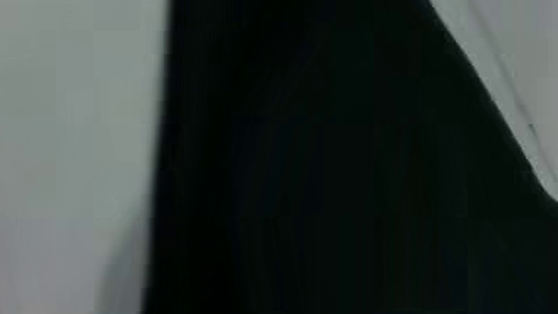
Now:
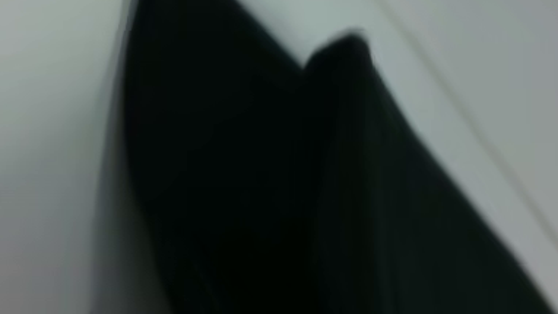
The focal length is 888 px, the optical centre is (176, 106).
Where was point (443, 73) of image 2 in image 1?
out of view
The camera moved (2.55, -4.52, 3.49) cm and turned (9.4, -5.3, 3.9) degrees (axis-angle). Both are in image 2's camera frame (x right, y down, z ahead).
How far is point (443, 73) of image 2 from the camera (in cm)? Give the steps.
In image 1: out of view, so can't triangulate
Depth ≈ 43.0 cm
